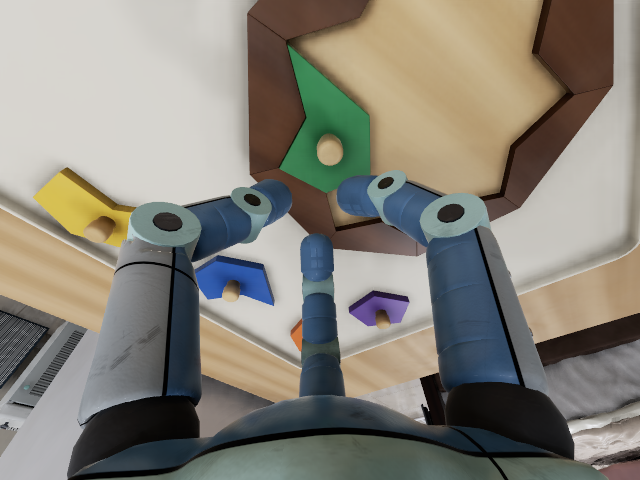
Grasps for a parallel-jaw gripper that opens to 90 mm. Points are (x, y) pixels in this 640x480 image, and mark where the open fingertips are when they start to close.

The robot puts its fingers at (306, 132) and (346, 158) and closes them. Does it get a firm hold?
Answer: Yes

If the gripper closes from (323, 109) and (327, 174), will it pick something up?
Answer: Yes

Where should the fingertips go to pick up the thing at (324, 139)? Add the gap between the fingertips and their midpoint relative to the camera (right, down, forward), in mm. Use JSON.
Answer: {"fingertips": [[298, 143], [358, 145]], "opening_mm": 36, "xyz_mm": [5, -57, 161]}

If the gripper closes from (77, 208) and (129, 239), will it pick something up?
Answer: Yes

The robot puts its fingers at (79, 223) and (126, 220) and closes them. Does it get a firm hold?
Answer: Yes

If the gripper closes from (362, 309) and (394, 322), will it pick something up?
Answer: Yes

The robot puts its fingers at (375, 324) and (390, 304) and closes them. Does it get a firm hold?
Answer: Yes

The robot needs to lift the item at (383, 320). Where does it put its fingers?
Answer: [[367, 315], [395, 313]]

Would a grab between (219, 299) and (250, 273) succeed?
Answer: Yes

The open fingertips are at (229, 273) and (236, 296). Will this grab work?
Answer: Yes

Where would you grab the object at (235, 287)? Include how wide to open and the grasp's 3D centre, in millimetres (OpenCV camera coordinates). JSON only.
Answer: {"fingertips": [[226, 263], [238, 304]], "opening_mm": 59, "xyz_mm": [-81, 43, 250]}

